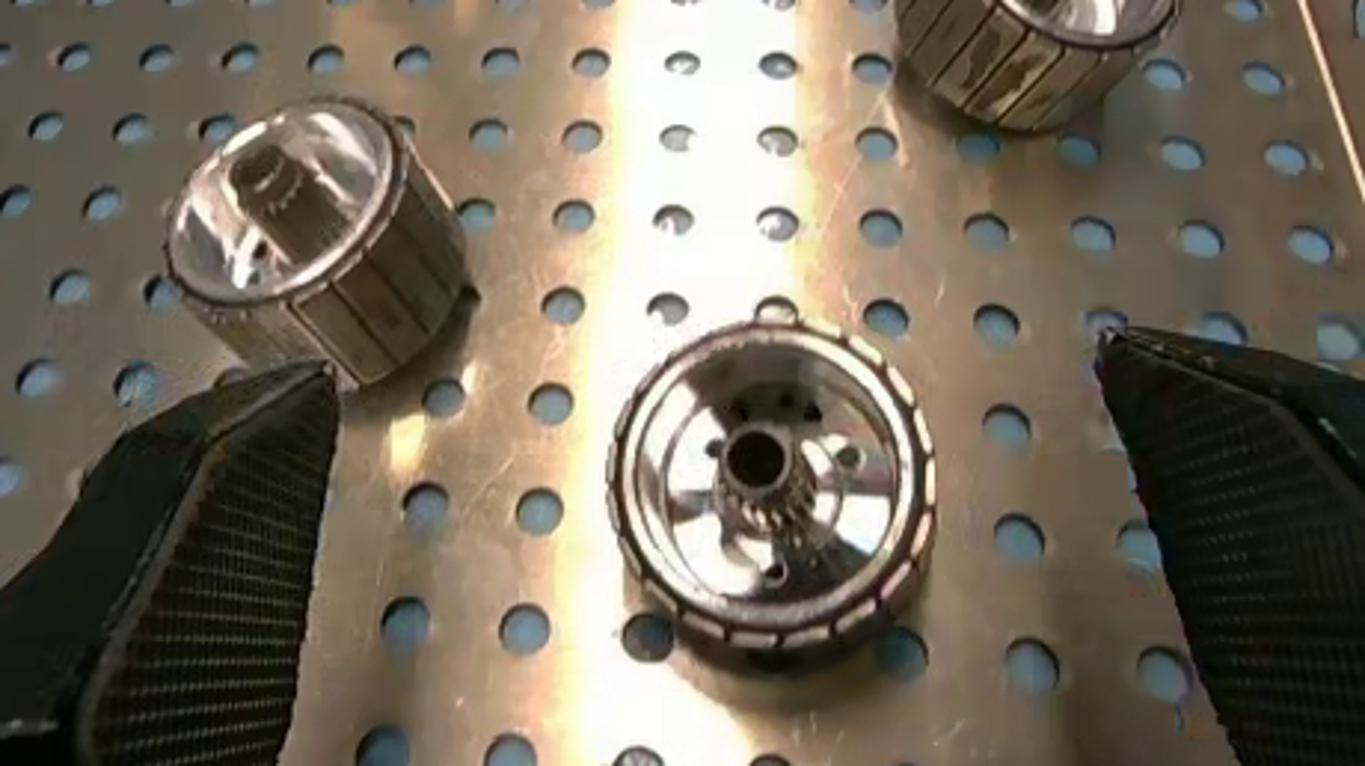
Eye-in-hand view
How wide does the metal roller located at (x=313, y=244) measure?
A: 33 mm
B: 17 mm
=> A
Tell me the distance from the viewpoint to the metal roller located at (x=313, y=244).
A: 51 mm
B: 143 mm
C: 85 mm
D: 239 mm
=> B
